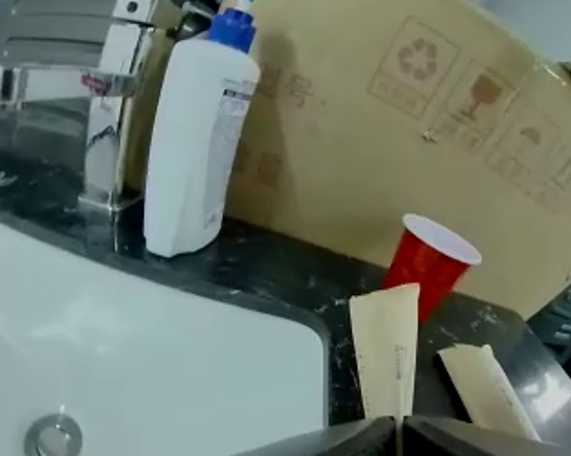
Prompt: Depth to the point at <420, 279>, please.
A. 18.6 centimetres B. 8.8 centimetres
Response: A

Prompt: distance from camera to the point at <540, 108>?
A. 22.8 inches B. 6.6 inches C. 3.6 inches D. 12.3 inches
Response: B

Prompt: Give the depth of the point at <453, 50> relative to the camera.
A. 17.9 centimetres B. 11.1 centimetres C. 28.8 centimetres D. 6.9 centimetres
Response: A

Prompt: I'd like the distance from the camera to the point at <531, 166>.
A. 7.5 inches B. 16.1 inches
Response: A

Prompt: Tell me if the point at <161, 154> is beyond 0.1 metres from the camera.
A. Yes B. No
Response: A

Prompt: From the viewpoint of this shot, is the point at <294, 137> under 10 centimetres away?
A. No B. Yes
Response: A

